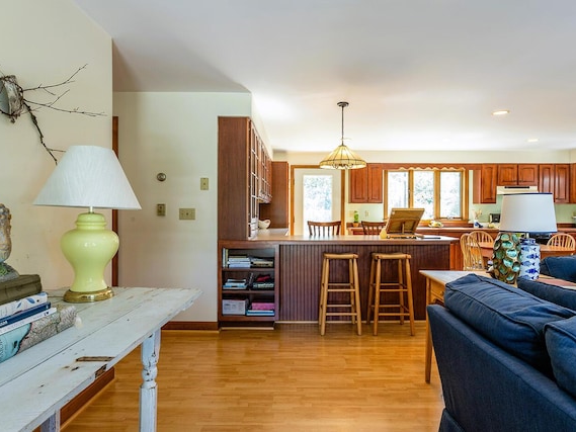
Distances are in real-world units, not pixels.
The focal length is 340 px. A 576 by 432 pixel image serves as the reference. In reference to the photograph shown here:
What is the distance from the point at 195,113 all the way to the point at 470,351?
304cm

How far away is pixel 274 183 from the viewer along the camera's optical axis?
18.7 feet

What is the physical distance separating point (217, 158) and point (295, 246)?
3.78 feet

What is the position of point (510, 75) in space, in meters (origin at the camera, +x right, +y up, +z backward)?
(1.84, 1.16, -2.80)

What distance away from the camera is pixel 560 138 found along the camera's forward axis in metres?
5.12

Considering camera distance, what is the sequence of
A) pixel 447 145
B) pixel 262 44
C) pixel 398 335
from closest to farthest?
pixel 262 44 < pixel 398 335 < pixel 447 145

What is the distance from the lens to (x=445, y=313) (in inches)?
52.9

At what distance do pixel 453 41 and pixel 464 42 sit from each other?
79 millimetres

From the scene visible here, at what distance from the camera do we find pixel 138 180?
10.9ft

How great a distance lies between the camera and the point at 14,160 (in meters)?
1.54

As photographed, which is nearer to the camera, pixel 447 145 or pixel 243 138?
pixel 243 138

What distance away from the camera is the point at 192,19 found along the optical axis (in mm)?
2064

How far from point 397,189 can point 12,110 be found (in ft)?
19.5

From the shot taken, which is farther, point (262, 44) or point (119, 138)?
point (119, 138)

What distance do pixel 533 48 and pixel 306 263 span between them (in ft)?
8.21

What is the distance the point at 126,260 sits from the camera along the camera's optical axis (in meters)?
3.34

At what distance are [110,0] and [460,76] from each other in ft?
8.46

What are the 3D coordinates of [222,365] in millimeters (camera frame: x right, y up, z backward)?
(-482, -1101, -2541)

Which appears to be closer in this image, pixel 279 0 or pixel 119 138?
pixel 279 0

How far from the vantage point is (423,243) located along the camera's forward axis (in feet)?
11.4

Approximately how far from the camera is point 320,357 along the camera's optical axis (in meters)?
2.66

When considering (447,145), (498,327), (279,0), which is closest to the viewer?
(498,327)

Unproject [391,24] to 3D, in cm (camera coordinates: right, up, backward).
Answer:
(63, 116, -207)
